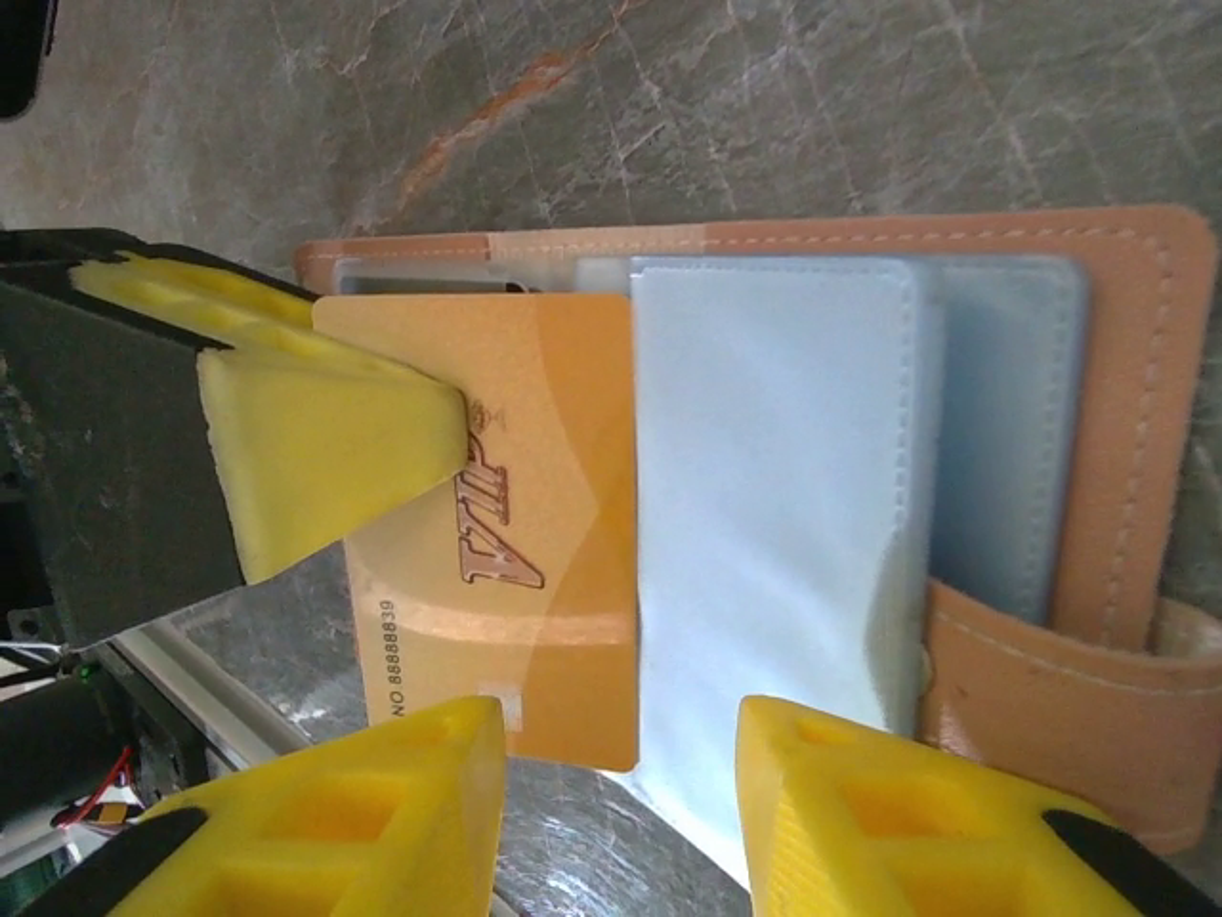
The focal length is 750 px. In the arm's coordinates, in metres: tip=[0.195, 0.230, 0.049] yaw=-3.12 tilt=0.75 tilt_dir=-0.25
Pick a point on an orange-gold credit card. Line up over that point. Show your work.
Orange-gold credit card: pixel (493, 587)
Spot straight below the gripper: (725, 660)
Offset right in the picture ≈ -0.043 m
Offset up in the picture ≈ 0.002 m
Picture right, in the arm's axes = (cos(yaw), sin(yaw)) = (cos(-3.12), sin(-3.12)) = (-1.000, -0.022)
Picture up, in the arm's axes = (-sin(yaw), cos(yaw)) = (0.022, -1.000)
Move = offset right × picture right + offset up × picture up = -0.043 × (-1.000, -0.022) + 0.002 × (0.022, -1.000) = (0.043, -0.001) m
New position = tip + move = (0.195, 0.230) + (0.043, -0.001) = (0.238, 0.229) m
Distance to move = √(0.043² + (-0.001)²) = 0.043 m
Already lined up (within 0.02 m)? 0.043 ≥ 0.02, so no
